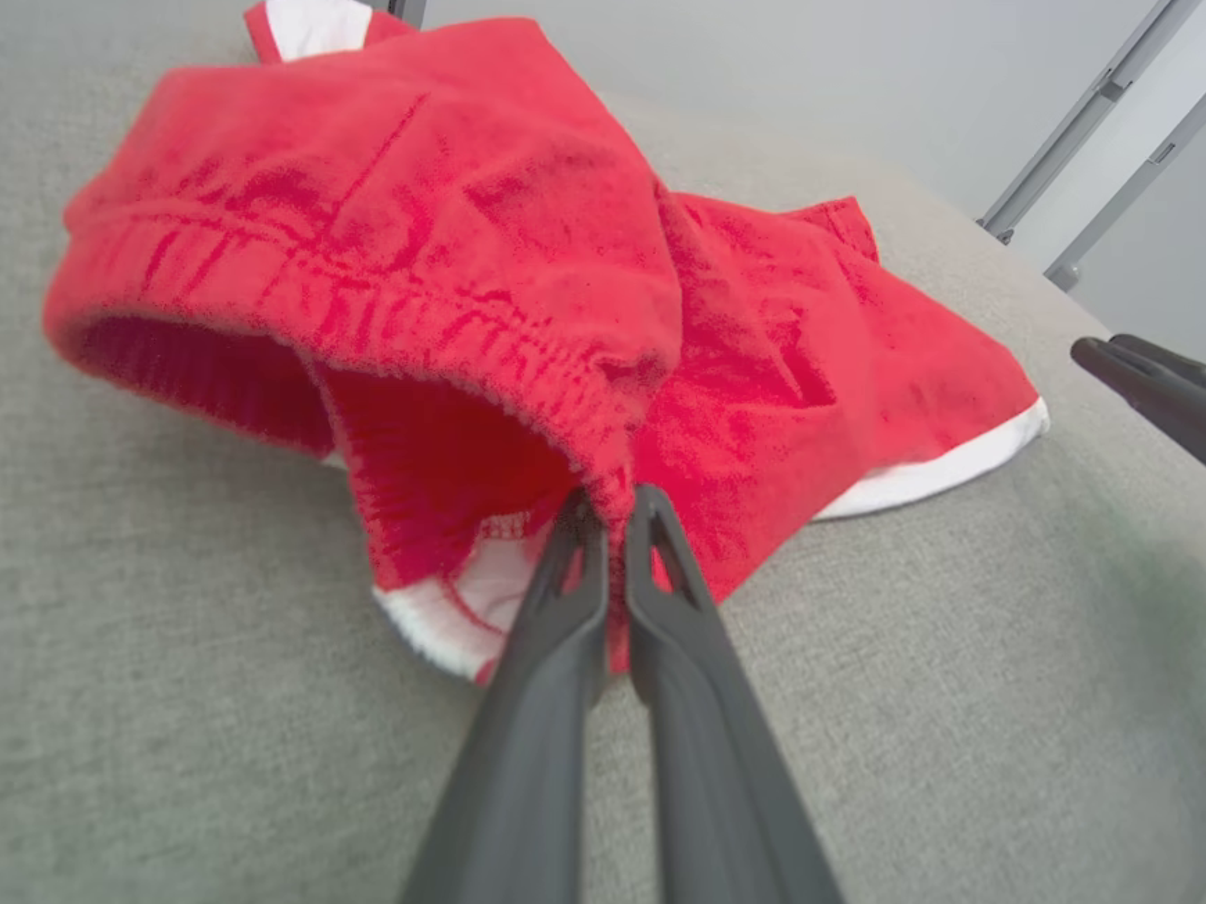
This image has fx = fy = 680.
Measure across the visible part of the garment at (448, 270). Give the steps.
Real span ≈ 15.5 cm
Endpoints: (202, 67), (779, 543)
Apparent span = √((779 − 202)² + (543 − 67)²) = 748 px
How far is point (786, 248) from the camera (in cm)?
24.1
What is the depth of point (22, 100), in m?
0.176
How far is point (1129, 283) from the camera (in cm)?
105.7
